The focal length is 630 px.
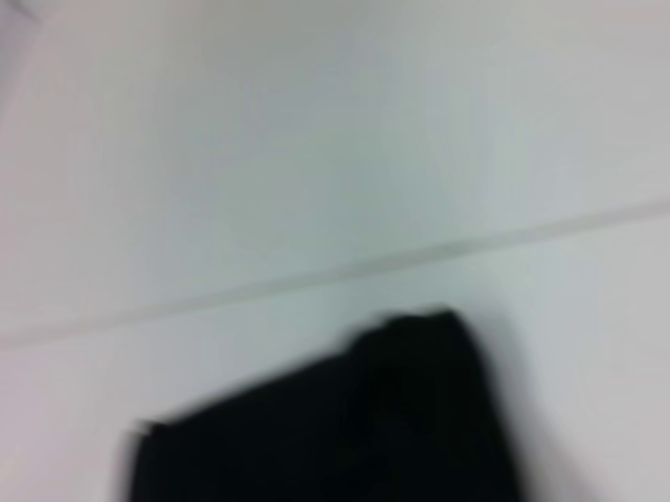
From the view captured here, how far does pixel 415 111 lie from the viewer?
0.457m

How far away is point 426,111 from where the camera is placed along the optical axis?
0.450 meters

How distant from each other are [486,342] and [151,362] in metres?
0.261

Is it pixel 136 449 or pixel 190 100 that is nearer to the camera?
pixel 136 449

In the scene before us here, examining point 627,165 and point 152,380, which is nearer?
point 627,165

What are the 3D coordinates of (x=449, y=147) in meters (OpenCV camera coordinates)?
(0.072, -0.070, 0.423)

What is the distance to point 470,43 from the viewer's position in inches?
18.13

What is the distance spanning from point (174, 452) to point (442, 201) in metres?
0.234

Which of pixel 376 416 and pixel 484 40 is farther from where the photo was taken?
pixel 484 40

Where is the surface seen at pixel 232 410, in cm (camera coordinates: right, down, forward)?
(-6.9, 10.1, 40.5)

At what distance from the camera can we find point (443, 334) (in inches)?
13.95

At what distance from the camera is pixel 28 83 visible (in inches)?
33.93

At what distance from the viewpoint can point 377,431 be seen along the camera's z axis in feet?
1.125

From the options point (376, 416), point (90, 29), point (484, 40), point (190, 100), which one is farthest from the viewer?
point (90, 29)

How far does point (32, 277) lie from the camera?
62.6cm

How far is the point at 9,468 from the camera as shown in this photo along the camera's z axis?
51.0 centimetres

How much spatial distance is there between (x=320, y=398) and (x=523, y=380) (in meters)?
0.118

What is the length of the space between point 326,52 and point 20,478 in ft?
1.389

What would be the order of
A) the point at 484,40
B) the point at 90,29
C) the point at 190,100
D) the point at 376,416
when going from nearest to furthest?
the point at 376,416, the point at 484,40, the point at 190,100, the point at 90,29

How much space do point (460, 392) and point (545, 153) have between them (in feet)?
0.506

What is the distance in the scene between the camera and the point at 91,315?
0.546m

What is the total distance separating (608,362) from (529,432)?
2.00 inches

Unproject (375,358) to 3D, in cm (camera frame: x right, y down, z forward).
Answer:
(2.0, 6.1, 36.5)
